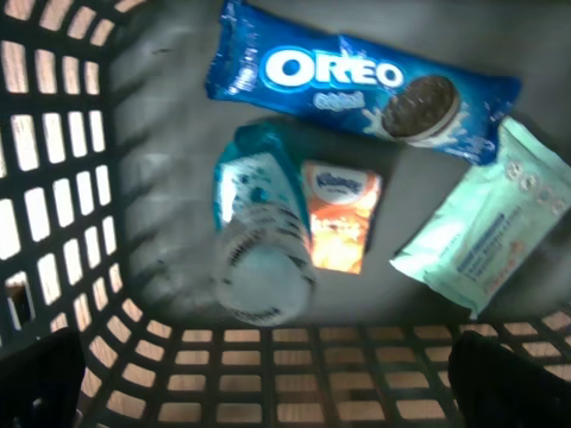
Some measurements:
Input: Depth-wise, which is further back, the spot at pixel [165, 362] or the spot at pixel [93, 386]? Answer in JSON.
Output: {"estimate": "spot at pixel [165, 362]"}
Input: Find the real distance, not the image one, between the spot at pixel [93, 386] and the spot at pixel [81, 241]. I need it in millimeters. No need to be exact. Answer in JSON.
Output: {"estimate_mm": 85}
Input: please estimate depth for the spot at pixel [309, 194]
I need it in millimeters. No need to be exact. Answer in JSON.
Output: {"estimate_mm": 258}
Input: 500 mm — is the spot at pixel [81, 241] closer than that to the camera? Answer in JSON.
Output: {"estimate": true}
